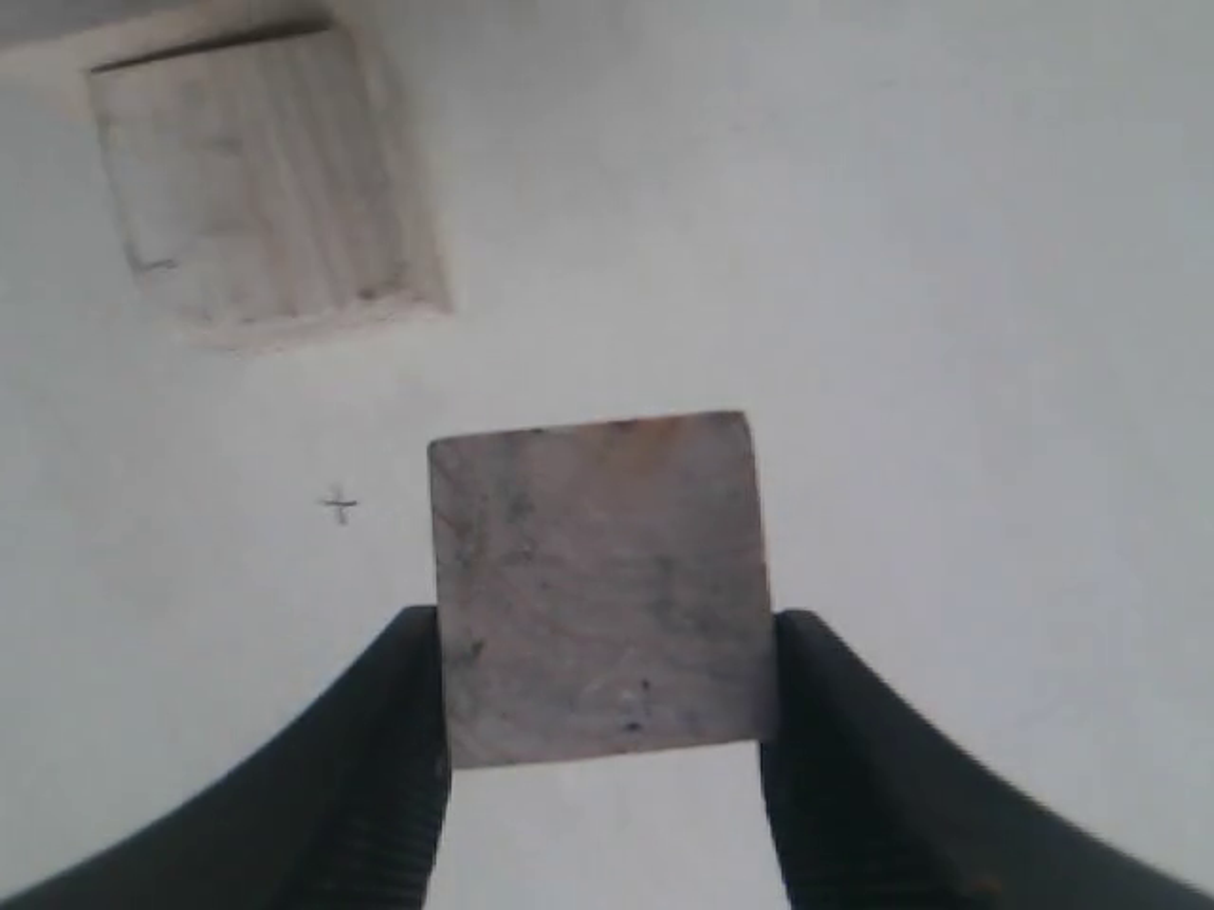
how far between the smaller cube at pixel x=264, y=175 and the smallest cube at pixel x=600, y=588 10.5 cm
Can I get the width of the smallest cube at pixel x=600, y=588? 3.5 cm
Find the depth of the smallest cube at pixel x=600, y=588. 9.8 cm
